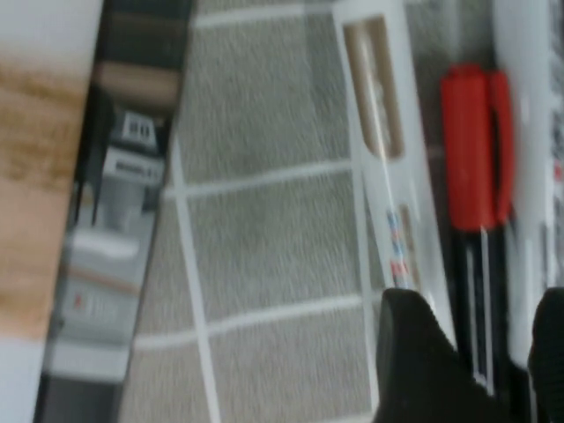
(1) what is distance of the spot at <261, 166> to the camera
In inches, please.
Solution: ~5.8 in
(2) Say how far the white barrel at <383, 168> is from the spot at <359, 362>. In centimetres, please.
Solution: ~6.3 cm
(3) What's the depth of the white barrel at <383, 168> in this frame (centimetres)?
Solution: ~13.7 cm
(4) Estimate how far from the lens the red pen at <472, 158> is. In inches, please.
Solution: ~5.7 in
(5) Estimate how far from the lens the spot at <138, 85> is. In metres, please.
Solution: ~0.137 m
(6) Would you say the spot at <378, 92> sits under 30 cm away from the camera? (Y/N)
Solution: Y
